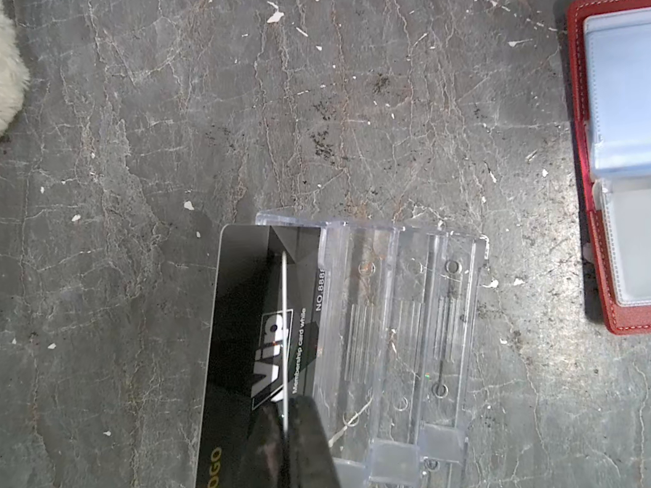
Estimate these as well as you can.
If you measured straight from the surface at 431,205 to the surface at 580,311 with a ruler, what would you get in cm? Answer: 9.1 cm
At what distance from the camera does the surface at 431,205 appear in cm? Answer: 22.8 cm
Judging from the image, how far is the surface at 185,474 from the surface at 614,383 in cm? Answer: 23.5 cm
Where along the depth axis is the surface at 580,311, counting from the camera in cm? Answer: 23.2 cm
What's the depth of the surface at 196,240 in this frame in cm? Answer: 23.2 cm
